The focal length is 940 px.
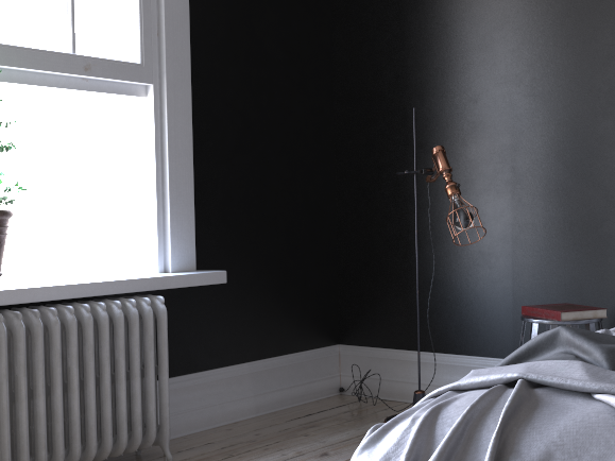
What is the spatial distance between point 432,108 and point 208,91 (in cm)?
138

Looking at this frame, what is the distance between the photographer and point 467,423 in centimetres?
263

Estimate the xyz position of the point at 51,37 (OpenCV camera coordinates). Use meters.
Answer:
(-1.21, -0.91, 4.56)

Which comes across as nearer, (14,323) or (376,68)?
(14,323)

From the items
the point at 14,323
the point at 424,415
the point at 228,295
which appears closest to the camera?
the point at 424,415

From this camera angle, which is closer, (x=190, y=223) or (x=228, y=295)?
(x=190, y=223)

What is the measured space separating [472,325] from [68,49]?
9.11ft

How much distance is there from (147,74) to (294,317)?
6.11ft

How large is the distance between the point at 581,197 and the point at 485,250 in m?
0.68

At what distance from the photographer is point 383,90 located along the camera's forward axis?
19.8 feet

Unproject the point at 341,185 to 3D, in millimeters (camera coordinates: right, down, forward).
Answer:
(228, -300, 6274)

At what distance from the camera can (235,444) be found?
499 centimetres

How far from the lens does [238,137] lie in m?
5.61

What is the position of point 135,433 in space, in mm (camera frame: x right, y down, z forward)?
(-820, 973, 4553)

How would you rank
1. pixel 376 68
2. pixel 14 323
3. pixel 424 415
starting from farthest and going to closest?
pixel 376 68, pixel 14 323, pixel 424 415

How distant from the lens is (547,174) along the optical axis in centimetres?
529

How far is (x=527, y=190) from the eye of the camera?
17.7 ft

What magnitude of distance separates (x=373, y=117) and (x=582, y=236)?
1.63 m

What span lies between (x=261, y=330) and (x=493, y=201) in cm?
160

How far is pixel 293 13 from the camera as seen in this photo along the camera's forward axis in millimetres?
5996

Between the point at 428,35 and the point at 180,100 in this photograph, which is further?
the point at 428,35

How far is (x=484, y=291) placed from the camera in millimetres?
5583

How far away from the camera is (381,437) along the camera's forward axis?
9.43 feet
